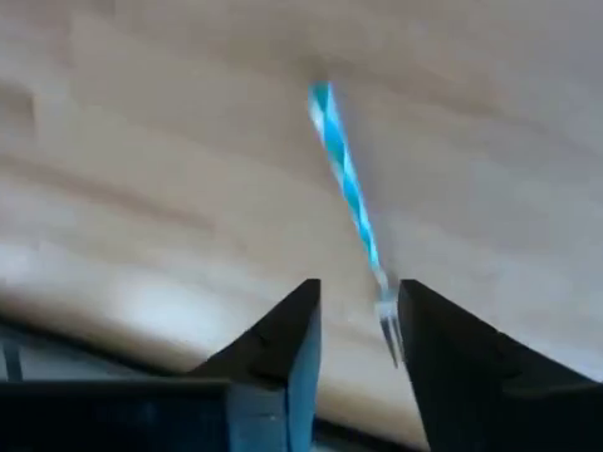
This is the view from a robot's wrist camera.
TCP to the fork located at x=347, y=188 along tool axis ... 11.0 cm
